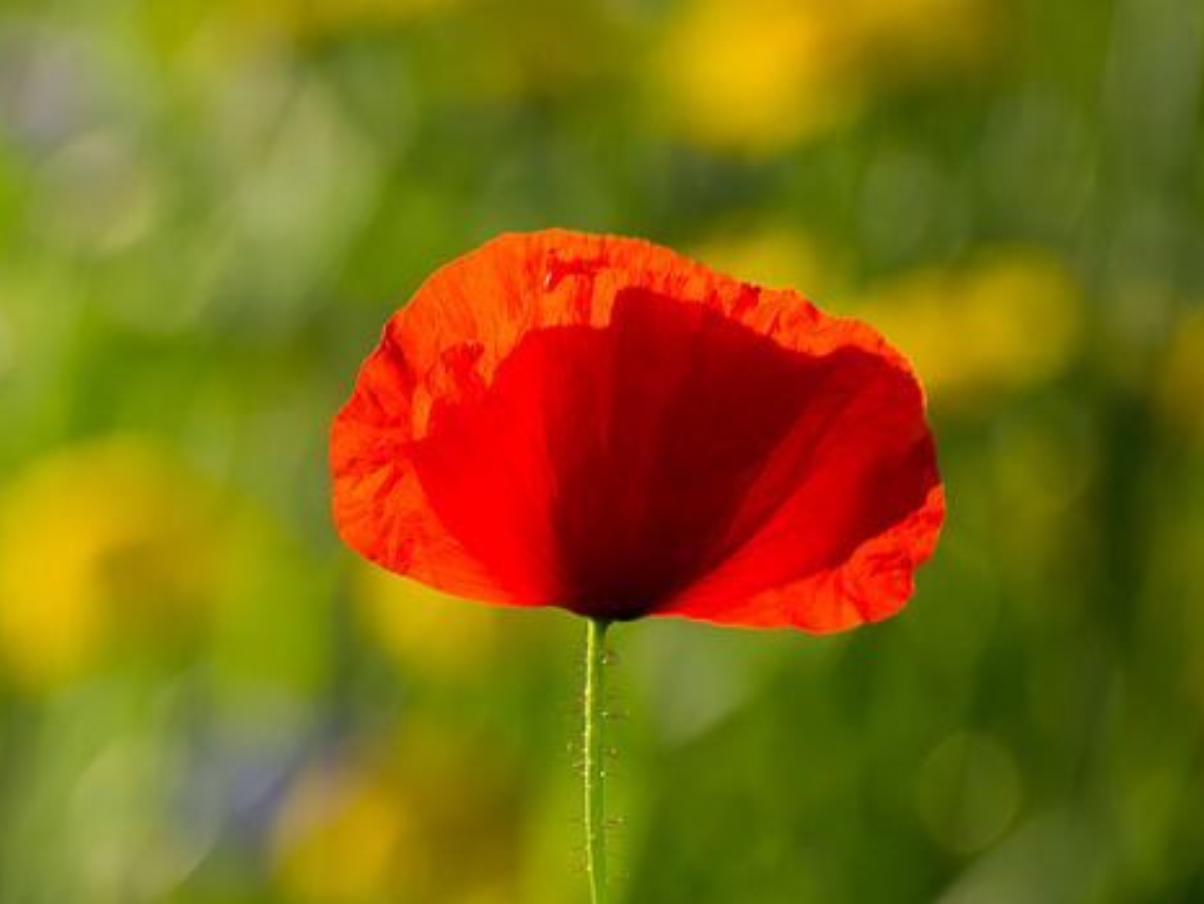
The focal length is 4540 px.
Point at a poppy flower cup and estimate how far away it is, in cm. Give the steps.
Location: (638, 444)
Opposite edges: (348, 402), (938, 485)
Span in pixels = sqrt((938 - 348)**2 + (485 - 402)**2) = 596 px
Actual span ~ 6.6 cm
Distance from the camera = focal length * actual span / span in pixels = 4540 * 6.6 / 596 = 50.3 cm
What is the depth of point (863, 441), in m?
0.504
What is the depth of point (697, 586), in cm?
51.2
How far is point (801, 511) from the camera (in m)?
0.508
